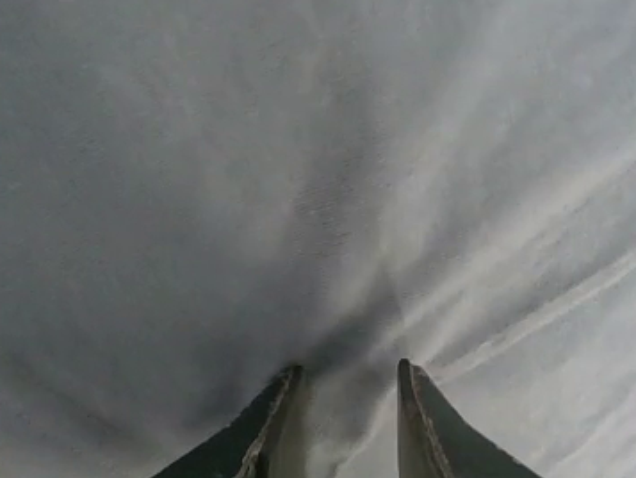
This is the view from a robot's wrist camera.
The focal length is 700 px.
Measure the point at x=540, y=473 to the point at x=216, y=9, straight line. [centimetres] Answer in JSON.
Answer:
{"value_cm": 17.8}
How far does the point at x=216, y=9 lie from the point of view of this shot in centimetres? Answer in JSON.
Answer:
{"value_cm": 10.7}
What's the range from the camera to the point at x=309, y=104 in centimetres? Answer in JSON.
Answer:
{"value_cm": 12.0}
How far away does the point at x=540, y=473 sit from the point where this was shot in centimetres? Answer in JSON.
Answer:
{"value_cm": 21.8}
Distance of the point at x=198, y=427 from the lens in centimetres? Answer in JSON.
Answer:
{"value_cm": 14.6}
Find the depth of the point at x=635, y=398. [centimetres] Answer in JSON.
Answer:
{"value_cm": 21.9}
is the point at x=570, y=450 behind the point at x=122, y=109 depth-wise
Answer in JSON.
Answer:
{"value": true}
